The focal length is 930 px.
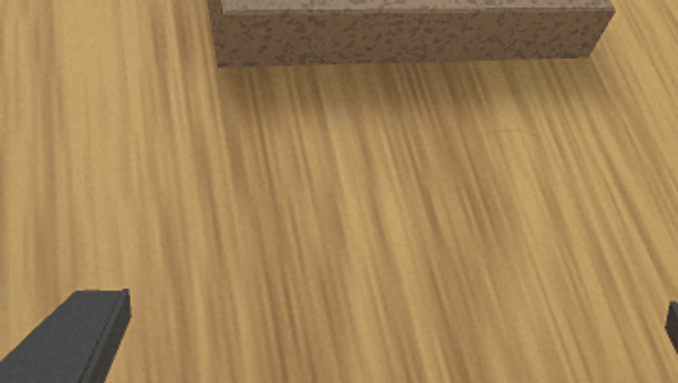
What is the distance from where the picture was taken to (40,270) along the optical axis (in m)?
0.192

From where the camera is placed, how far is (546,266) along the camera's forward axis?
0.702 feet

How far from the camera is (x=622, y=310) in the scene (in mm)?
211

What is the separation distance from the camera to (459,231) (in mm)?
215

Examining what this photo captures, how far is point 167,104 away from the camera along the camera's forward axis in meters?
0.220

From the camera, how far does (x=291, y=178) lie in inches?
8.46

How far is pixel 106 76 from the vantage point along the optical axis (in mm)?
221

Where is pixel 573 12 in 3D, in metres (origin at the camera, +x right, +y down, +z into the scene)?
(0.061, -0.047, 0.236)

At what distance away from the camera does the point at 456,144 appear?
229 mm

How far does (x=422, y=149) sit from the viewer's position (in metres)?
0.226
